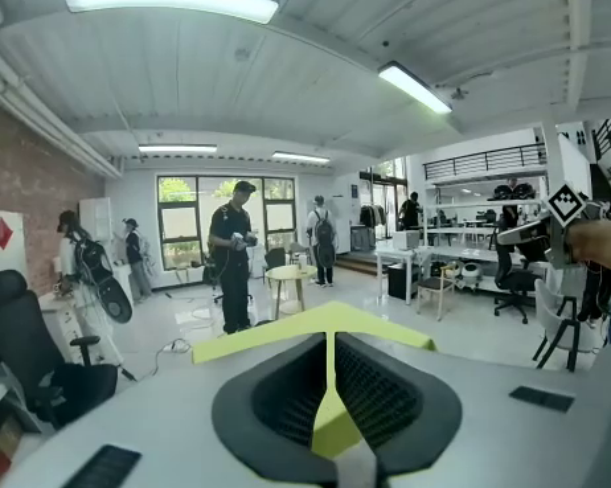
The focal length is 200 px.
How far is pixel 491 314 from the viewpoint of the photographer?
2518mm

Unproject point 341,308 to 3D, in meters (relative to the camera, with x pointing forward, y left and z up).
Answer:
(1.374, -0.249, -0.459)

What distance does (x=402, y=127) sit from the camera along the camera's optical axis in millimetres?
4136

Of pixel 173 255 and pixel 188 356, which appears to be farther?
pixel 173 255

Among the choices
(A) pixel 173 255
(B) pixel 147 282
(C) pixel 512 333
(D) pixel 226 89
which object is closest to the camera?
(C) pixel 512 333

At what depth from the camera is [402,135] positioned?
4595 mm

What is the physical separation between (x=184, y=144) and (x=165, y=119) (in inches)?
24.80

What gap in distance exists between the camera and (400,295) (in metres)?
3.885

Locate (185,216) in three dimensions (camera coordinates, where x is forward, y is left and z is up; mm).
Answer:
(6424, 4044, 898)

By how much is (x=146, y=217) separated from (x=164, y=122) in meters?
3.668

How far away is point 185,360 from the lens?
2.456 meters

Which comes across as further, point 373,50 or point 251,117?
point 251,117

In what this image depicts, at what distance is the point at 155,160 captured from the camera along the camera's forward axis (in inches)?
213.49

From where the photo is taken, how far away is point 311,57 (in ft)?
6.825

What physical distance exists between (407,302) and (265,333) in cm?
331.8

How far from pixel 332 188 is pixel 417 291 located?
580.1 cm

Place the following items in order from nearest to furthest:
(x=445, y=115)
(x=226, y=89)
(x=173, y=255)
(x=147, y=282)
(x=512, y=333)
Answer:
1. (x=512, y=333)
2. (x=226, y=89)
3. (x=445, y=115)
4. (x=147, y=282)
5. (x=173, y=255)

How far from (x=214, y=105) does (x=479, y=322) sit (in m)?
5.798

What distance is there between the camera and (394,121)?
12.574ft

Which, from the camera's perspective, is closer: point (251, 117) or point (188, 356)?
point (188, 356)

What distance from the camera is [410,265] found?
3.403 m

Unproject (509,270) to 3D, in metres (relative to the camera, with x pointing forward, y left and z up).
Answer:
(2.500, -3.540, -0.515)

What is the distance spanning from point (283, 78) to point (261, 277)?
18.650 feet
